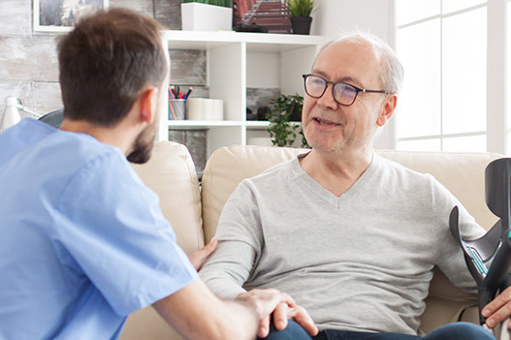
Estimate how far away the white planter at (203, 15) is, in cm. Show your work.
Endpoints: (181, 17), (232, 17)
True span ≈ 25.3 cm
Span in pixels = 232 − 181 = 51 px
Focal length ≈ 1040 px
Depth = focal length × true span / span in pixels = 1040 × 25.3 / 51 = 515.9 cm
